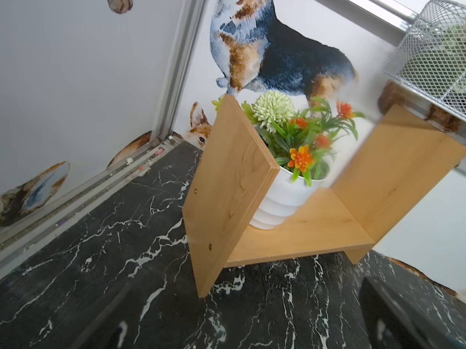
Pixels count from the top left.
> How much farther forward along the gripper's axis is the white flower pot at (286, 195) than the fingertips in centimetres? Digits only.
18.6
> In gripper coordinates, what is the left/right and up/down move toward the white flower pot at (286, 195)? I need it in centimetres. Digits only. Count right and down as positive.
[+4.3, +8.8]
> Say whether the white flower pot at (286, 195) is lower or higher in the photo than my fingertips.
higher
